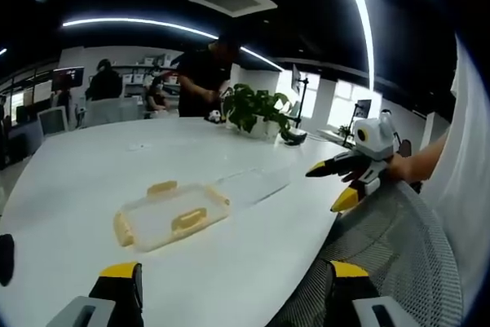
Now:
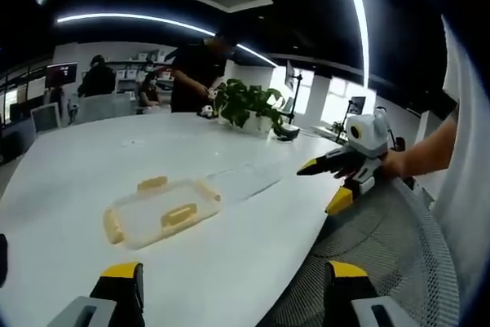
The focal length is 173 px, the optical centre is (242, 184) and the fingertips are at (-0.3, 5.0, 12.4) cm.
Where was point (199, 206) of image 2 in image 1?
[209, 210]
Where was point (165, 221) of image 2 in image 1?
[175, 224]
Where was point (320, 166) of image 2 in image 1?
[328, 168]
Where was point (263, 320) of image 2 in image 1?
[271, 323]
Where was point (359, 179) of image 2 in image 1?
[365, 180]
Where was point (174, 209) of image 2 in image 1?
[185, 213]
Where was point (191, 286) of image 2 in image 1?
[199, 288]
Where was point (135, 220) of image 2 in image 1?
[146, 223]
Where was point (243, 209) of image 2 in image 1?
[252, 214]
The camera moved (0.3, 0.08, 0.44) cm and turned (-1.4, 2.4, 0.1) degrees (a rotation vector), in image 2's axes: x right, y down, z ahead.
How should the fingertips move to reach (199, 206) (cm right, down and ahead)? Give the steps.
Match in image 1: (209, 210)
Lens distortion: small
Without the rotation = (209, 210) rotated by (1.4, -2.4, -0.1) degrees = (202, 206)
Shift in x = 202 − 199 = 3 px, too small to triangulate
Estimated depth ≈ 28.2 cm
Right of the camera ≈ -7.2 cm
Down from the camera ≈ 3.8 cm
Offset = (right, down, depth) − fingertips = (-7.2, 3.8, 28.2) − (-0.3, 5.0, 12.4) = (-6.9, -1.2, 15.8) cm
Would the fingertips close on that exact spot? no
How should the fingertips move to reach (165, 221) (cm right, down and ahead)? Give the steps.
Match in image 1: (175, 224)
Lens distortion: small
Without the rotation = (175, 224) rotated by (1.4, -2.4, -0.1) degrees = (167, 220)
Shift in x = 167 − 165 = 2 px, too small to triangulate
Estimated depth ≈ 20.9 cm
Right of the camera ≈ -10.2 cm
Down from the camera ≈ 4.9 cm
Offset = (right, down, depth) − fingertips = (-10.2, 4.9, 20.9) − (-0.3, 5.0, 12.4) = (-9.9, -0.1, 8.5) cm
Would the fingertips close on that exact spot? no
